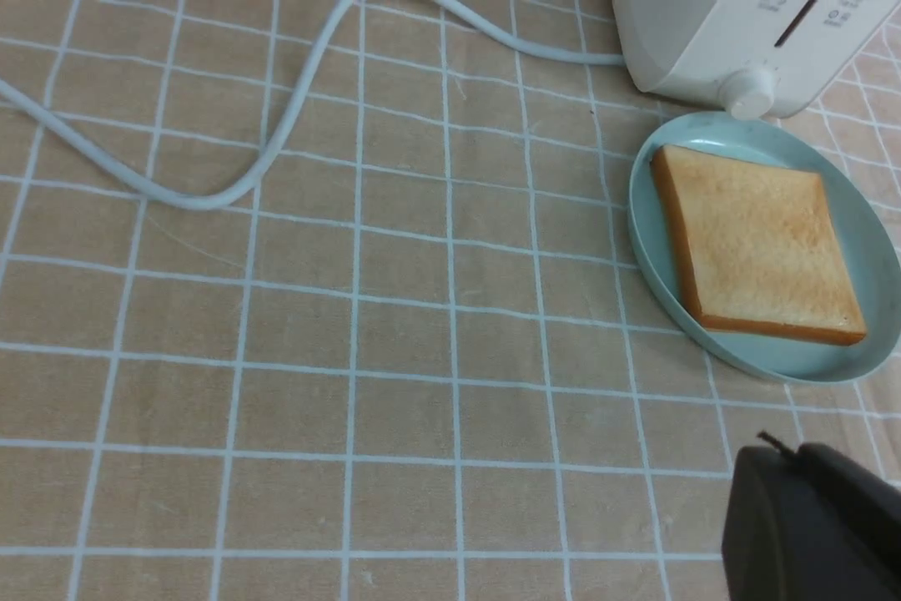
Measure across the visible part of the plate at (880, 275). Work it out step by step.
True span ≈ 18.3 cm
Edge pixels: (639, 151), (890, 355)
Span in the image = √((890 − 639)² + (355 − 151)²) = 323 px
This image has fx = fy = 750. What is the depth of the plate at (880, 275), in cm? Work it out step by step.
Depth = focal length × true span / span in the image = 750 × 18.3 / 323 = 42.5 cm
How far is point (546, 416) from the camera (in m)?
0.375
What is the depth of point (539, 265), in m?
0.409
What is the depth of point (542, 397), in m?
0.379
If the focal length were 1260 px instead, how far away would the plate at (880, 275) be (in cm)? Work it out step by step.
Depth = focal length × true span / span in the image = 1260 × 18.3 / 323 = 71.4 cm
